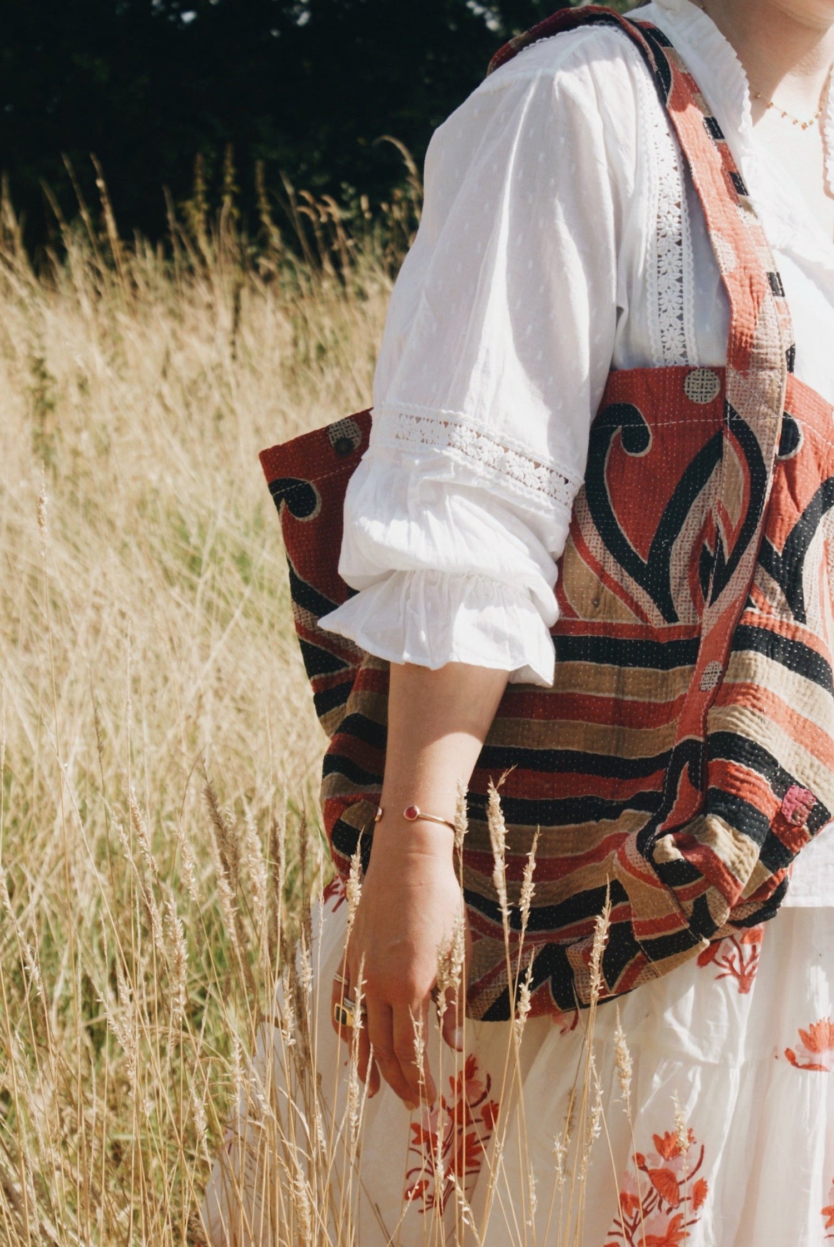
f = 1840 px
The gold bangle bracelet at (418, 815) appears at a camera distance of 1.29 m.
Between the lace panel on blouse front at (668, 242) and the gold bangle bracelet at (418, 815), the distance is 0.45 m.
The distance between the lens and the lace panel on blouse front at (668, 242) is 1.32 m.
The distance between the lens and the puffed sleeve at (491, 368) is 1.29 m.
